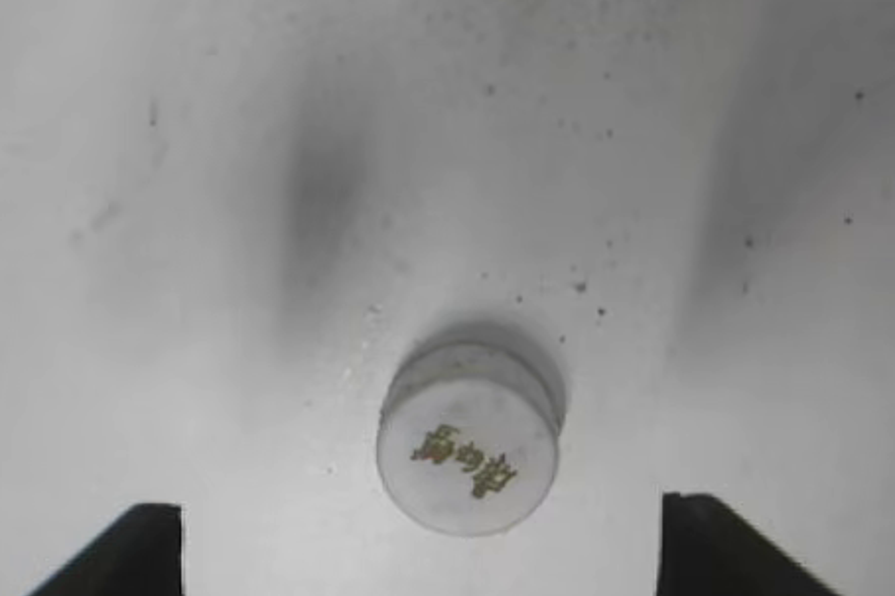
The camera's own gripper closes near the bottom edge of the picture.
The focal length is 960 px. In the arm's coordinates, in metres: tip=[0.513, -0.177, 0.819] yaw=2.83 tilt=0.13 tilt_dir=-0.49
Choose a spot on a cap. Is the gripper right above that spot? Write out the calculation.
Cap: at (470, 448)
Going straight down, the gripper lands at: (444, 456)
Gap right in the picture ≈ 0.004 m
Gap up in the picture ≈ 0.001 m
Picture right, in the arm's axes = (cos(yaw), sin(yaw)) = (cos(2.83), sin(2.83)) = (-0.952, 0.307)
Picture up, in the arm's axes = (-sin(yaw), cos(yaw)) = (-0.307, -0.952)
Move = gap right * picture right + gap up * picture up = 0.004 * (-0.952, 0.307) + 0.001 * (-0.307, -0.952) = (-0.004, 0.000) m
New position = tip + move = (0.513, -0.177) + (-0.004, 0.000) = (0.509, -0.177) m
Distance to move = sqrt((-0.004)^2 + 0.000^2) = 0.004 m
Lined up (within 0.02 m)? 0.004 < 0.02, so yes
